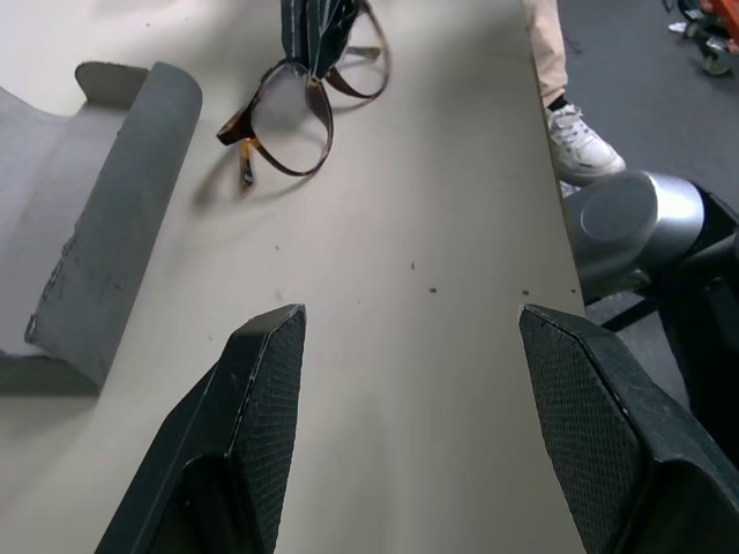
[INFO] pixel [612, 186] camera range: 37.7 centimeters.
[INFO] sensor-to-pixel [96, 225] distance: 16.0 centimeters.
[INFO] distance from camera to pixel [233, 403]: 6.6 centimeters.
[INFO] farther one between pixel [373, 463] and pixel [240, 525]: Pixel [373, 463].
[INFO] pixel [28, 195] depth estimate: 21.0 centimeters.
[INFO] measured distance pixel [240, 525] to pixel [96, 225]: 13.5 centimeters.
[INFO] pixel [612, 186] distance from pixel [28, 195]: 40.1 centimeters.
